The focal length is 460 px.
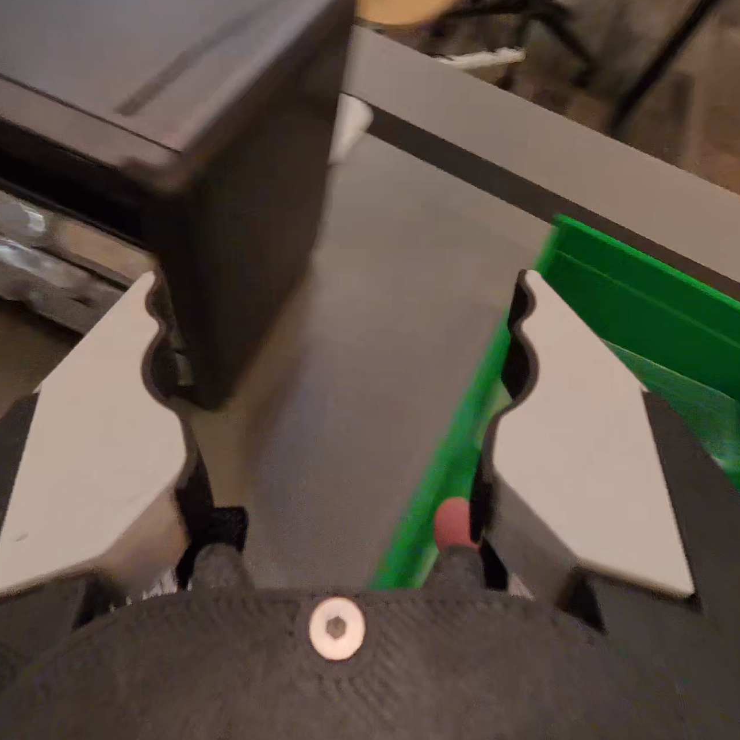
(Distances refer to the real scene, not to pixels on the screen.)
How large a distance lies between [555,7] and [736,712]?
90.02 inches

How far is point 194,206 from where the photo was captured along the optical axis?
145mm

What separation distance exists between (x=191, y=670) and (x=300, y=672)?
0.43 inches

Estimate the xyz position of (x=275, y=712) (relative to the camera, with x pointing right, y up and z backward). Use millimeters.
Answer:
(-9, -31, -48)

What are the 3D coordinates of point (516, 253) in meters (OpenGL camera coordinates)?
(0.136, 0.114, -0.433)

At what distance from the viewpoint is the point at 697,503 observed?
7.3 centimetres

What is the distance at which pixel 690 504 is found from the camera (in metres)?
0.073

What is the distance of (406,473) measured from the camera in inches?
12.97

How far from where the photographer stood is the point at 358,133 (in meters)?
0.459

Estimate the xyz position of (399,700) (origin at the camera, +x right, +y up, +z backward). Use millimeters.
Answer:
(2, -31, -50)

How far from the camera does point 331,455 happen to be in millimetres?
323

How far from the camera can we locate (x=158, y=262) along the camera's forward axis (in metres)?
0.172

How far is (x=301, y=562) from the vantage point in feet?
0.966

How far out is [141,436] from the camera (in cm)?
7.6

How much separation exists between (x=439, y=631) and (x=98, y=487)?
0.050 meters

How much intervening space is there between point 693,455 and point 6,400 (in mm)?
357
